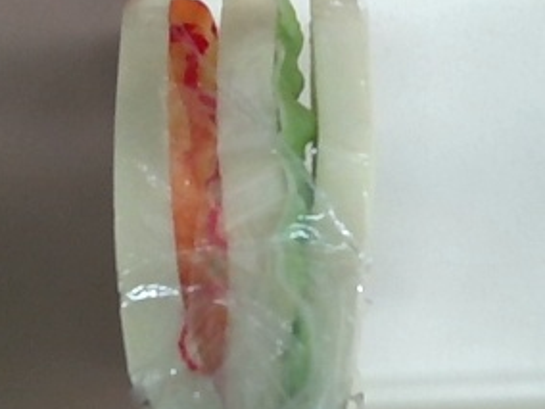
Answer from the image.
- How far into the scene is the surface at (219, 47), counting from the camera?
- Measured from the camera, the surface at (219, 47) is 16.3 centimetres away.
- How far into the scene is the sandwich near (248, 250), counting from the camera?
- Measured from the camera, the sandwich near (248, 250) is 13.8 centimetres away.
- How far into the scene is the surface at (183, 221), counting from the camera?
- Measured from the camera, the surface at (183, 221) is 14.1 centimetres away.
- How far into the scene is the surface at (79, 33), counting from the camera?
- Measured from the camera, the surface at (79, 33) is 29.9 centimetres away.
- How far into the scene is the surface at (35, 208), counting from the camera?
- Measured from the camera, the surface at (35, 208) is 33.0 centimetres away.
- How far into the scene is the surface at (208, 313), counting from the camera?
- Measured from the camera, the surface at (208, 313) is 13.5 centimetres away.
